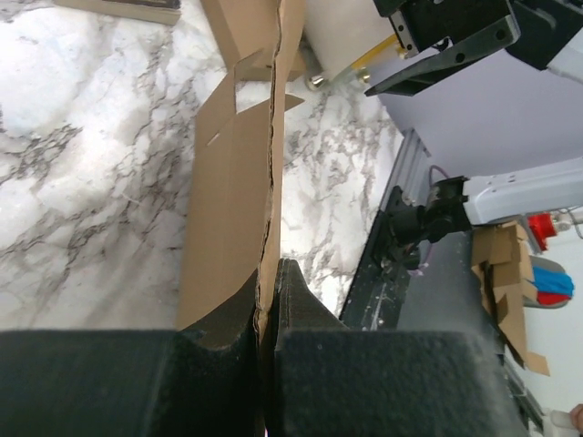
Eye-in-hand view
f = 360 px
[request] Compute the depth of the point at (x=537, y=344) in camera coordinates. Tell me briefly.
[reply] About 154.4 cm.
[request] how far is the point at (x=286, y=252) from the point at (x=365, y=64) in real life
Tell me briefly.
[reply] Roughly 31.3 cm.
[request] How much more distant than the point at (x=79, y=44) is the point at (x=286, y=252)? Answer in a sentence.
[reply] Depth difference is 12.5 cm.
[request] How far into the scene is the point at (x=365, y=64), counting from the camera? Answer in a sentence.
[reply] It's roughly 54.0 cm from the lens.
